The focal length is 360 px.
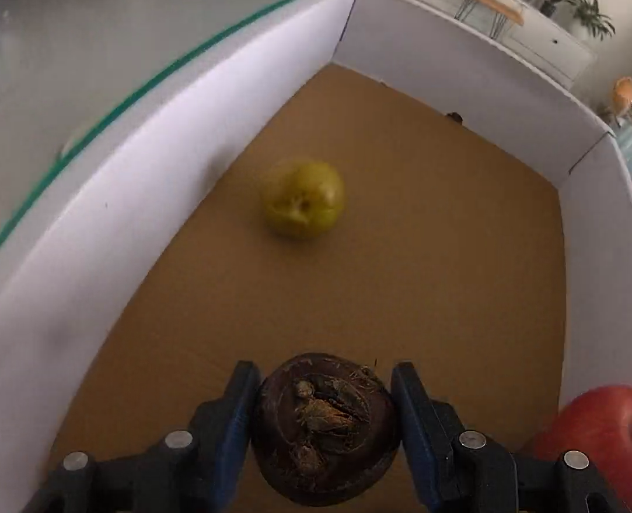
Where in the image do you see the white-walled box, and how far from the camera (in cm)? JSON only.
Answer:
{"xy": [153, 219], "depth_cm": 16.0}

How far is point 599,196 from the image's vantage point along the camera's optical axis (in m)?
0.252

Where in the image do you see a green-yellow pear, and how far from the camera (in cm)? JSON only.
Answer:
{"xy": [303, 199], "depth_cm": 18.9}

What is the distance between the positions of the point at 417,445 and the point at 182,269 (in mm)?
156

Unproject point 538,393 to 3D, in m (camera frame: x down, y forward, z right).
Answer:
(0.095, 0.206, 0.157)

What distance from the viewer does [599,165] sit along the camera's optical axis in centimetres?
26.3

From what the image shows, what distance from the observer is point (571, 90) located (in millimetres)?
2001

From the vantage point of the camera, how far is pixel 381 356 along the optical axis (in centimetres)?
19.4

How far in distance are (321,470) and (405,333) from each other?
0.133 meters

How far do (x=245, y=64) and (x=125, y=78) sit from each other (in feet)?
4.267

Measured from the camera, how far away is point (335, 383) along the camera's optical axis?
0.096 meters

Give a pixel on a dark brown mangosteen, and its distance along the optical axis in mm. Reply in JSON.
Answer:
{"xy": [325, 429], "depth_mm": 86}

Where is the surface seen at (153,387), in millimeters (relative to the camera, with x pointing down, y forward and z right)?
(63, 157, -81)

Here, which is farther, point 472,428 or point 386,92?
point 386,92

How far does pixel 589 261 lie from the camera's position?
0.242 meters

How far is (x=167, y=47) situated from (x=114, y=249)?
151.6cm

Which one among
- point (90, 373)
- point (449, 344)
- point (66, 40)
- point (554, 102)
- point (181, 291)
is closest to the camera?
point (90, 373)

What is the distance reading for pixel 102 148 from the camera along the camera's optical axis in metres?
0.109

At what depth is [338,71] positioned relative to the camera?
322mm
